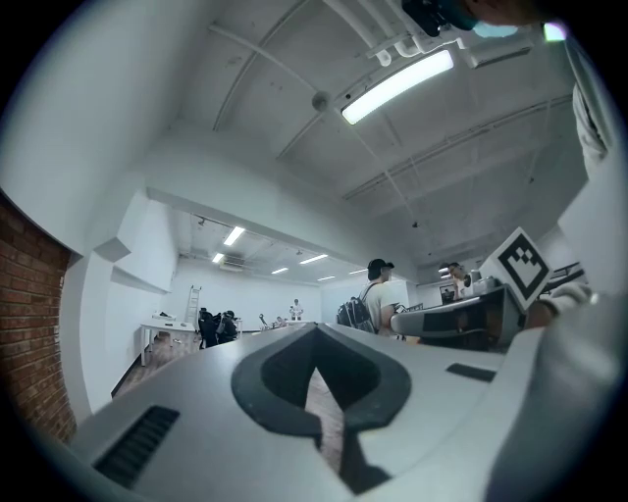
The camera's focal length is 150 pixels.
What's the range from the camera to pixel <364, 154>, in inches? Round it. I'd estimate 80 in.
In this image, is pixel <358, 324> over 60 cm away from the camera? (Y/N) Y
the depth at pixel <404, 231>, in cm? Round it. Depth: 413 cm.
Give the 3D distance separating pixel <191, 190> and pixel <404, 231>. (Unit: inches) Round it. About 196 in, straight-line.
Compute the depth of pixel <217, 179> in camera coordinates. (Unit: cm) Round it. Looks like 128 cm.
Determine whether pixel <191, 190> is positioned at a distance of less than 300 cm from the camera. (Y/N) Y
